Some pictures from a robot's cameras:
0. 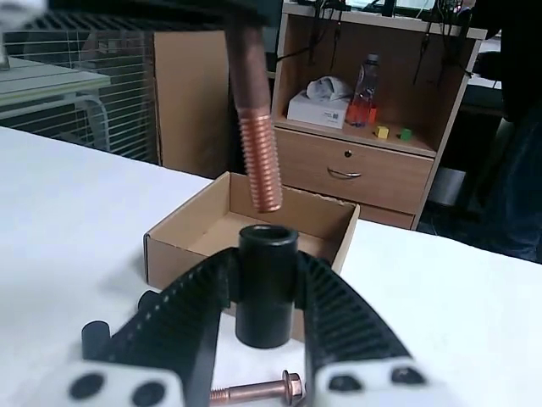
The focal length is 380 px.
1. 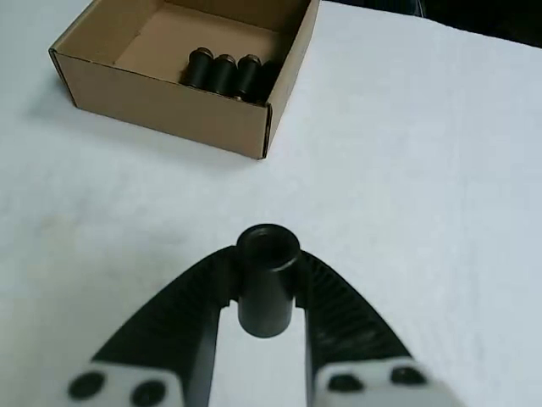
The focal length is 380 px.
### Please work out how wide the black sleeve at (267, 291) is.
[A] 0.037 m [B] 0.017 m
[B] 0.017 m

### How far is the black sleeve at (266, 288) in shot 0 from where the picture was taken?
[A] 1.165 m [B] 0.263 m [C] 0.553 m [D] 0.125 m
[D] 0.125 m

